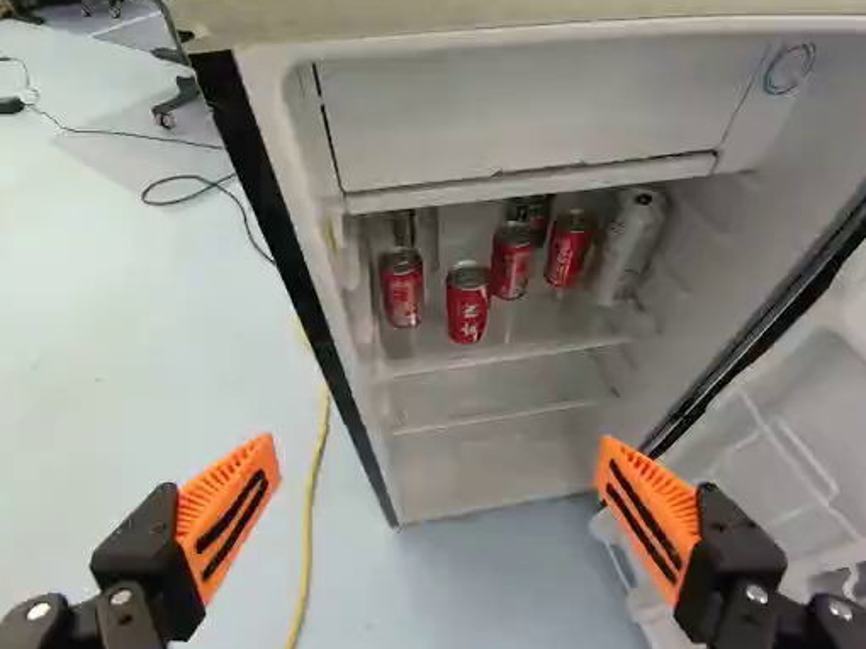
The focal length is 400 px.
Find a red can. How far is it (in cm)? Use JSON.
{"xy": [467, 279], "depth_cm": 49.5}
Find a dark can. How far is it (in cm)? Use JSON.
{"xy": [399, 265], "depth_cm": 51.0}
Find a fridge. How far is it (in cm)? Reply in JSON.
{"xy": [408, 87], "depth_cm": 26.9}
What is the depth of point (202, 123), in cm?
188.5
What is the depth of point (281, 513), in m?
0.797
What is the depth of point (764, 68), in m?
0.302
